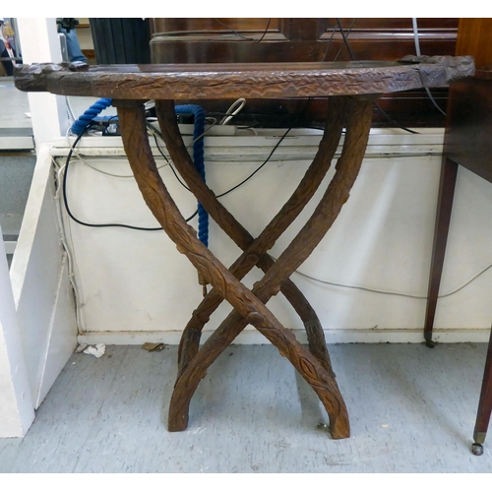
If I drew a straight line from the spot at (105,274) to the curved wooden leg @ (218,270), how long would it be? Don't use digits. fifty-two centimetres
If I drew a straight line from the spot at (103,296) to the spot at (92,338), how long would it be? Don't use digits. twelve centimetres
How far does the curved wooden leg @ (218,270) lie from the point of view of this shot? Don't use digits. one hundred forty centimetres
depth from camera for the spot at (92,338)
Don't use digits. one hundred eighty-seven centimetres
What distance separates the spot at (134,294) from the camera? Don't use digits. one hundred eighty-four centimetres
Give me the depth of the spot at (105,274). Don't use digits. one hundred eighty-two centimetres
